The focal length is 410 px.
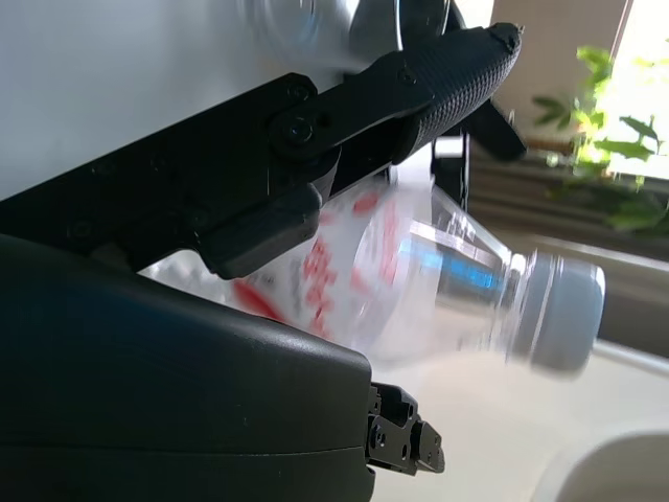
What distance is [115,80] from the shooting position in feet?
0.50

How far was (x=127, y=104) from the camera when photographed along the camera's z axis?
15.9cm

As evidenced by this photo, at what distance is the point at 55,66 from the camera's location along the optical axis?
0.445 feet

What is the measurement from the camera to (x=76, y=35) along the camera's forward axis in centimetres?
13.8

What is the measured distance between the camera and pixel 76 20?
137 millimetres

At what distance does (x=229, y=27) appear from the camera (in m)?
0.19

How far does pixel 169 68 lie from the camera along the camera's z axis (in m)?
0.17

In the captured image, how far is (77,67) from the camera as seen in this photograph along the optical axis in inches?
5.56
